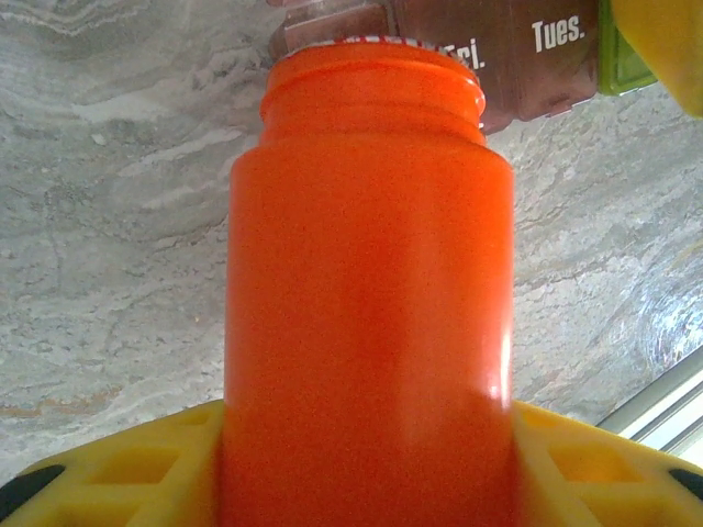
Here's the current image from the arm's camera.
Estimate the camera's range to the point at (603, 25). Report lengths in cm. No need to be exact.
11
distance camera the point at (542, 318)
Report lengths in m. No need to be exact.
0.18
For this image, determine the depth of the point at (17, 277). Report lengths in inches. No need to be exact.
4
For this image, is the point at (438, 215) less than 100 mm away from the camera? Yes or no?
yes
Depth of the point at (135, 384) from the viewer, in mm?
131
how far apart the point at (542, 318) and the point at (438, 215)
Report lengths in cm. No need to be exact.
14
